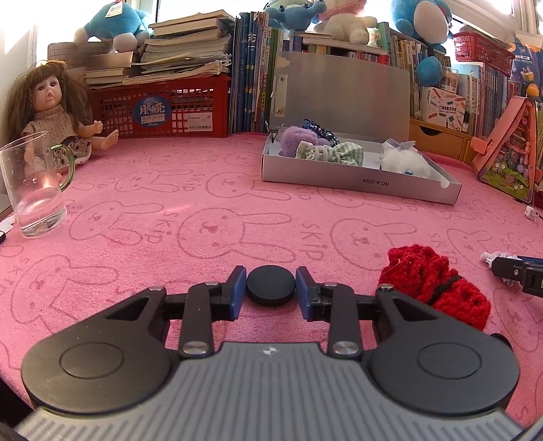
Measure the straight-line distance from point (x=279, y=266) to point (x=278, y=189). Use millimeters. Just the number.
138
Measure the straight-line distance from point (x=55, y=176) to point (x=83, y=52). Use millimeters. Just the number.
485
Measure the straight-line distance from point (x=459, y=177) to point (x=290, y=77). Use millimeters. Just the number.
434
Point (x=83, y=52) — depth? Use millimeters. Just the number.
409
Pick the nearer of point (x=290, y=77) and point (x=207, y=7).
point (x=290, y=77)
